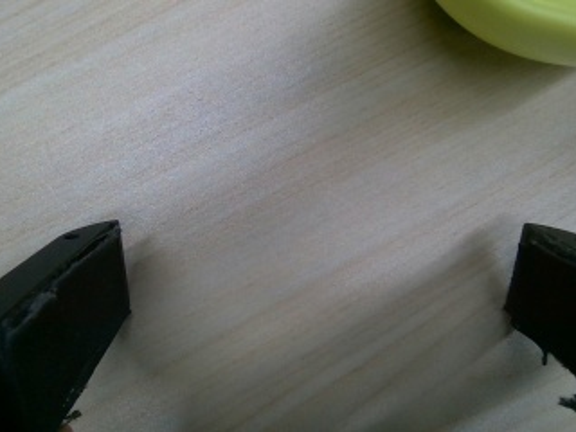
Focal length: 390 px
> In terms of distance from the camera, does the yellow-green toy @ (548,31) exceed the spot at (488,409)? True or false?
False.
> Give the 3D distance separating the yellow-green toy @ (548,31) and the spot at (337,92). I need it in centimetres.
4.8
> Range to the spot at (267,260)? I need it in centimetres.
9.8
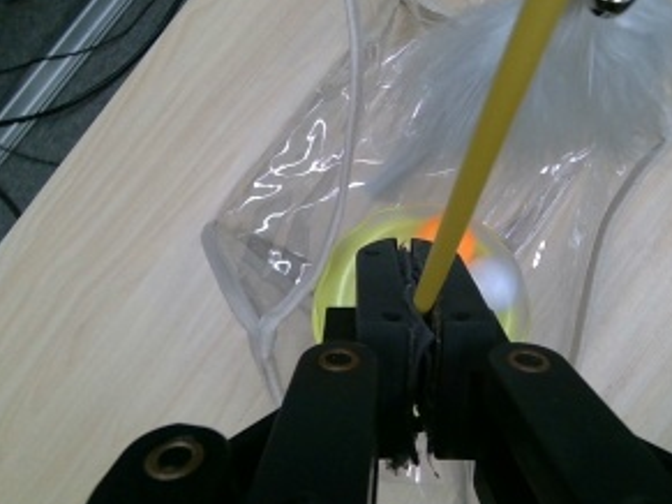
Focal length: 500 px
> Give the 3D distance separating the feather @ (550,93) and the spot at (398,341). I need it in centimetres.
33.9
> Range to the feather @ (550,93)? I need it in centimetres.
36.1
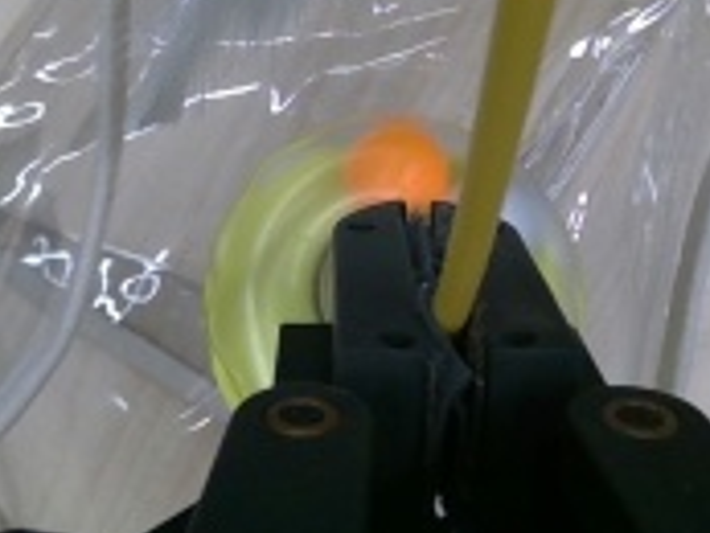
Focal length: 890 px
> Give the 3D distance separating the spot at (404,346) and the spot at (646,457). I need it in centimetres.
2.8
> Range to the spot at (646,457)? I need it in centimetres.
7.0
